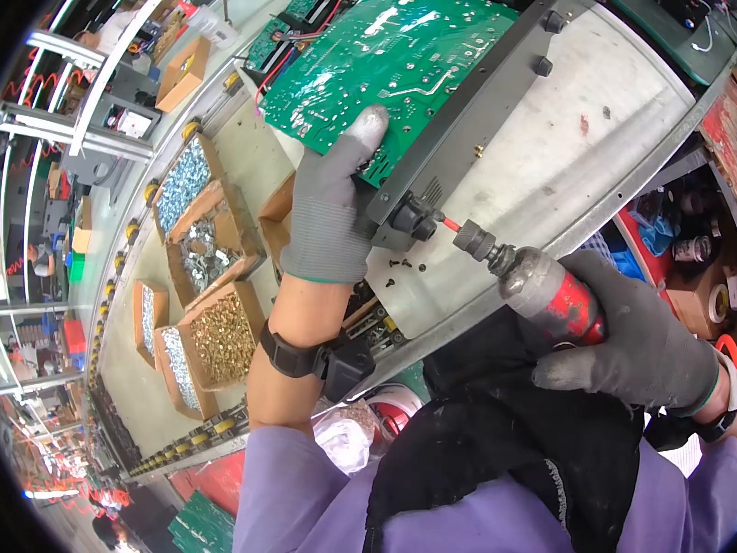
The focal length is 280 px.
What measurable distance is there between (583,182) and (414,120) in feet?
0.665

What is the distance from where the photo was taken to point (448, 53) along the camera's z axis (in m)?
0.166

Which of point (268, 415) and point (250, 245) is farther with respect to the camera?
point (250, 245)

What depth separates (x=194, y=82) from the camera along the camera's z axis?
411 millimetres

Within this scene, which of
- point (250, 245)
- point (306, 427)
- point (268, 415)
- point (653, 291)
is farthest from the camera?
point (250, 245)

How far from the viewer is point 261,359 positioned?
0.242 metres

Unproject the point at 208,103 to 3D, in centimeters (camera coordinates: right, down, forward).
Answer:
(-36.0, -37.0, 45.8)

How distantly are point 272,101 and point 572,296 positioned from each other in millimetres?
287

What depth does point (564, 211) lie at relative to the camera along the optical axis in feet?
0.768

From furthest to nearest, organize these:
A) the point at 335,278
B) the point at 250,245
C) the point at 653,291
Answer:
the point at 250,245
the point at 335,278
the point at 653,291

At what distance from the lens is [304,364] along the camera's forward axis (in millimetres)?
230

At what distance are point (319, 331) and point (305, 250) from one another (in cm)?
7.4

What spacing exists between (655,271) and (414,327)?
81.9 centimetres

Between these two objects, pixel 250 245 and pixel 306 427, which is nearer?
pixel 306 427

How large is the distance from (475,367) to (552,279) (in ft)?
0.666

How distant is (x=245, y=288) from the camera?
0.443 m

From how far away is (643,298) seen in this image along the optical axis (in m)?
0.102

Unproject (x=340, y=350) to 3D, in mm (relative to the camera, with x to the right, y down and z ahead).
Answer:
(-22, 57, 215)

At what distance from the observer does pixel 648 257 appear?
1.670 feet

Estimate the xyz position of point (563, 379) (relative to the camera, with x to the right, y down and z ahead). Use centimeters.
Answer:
(10.3, 5.7, 11.7)

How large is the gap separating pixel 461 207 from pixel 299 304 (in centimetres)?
18.3

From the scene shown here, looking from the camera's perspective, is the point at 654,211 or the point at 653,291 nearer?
the point at 653,291

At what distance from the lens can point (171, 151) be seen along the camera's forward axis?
0.487 m
